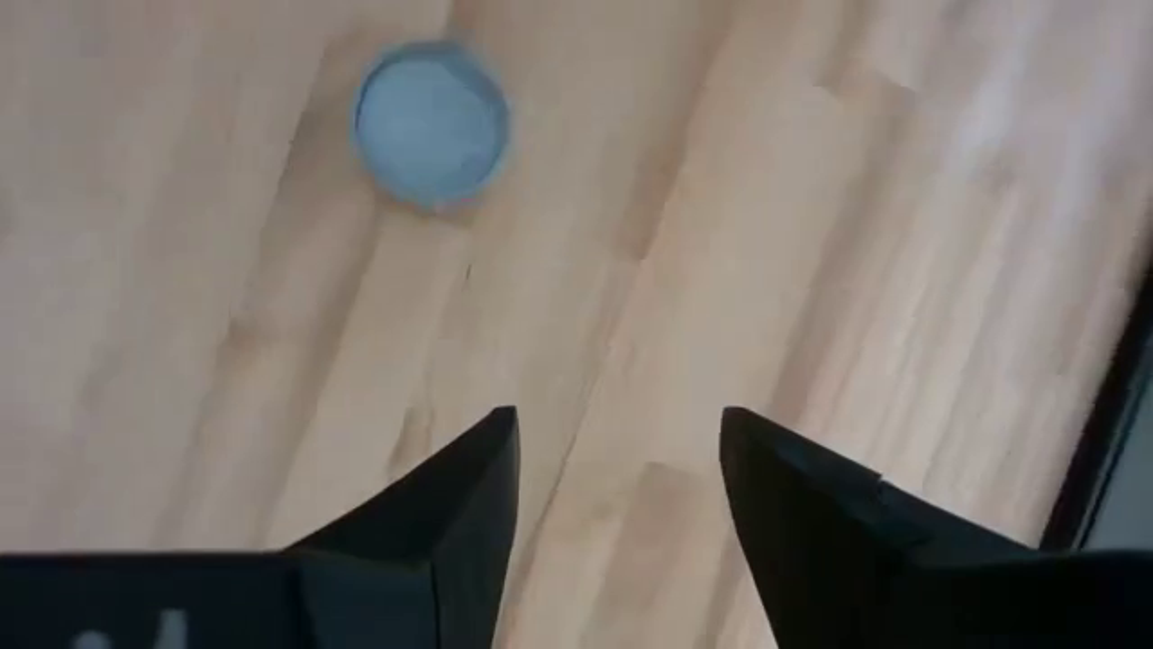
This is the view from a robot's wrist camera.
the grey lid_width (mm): 73
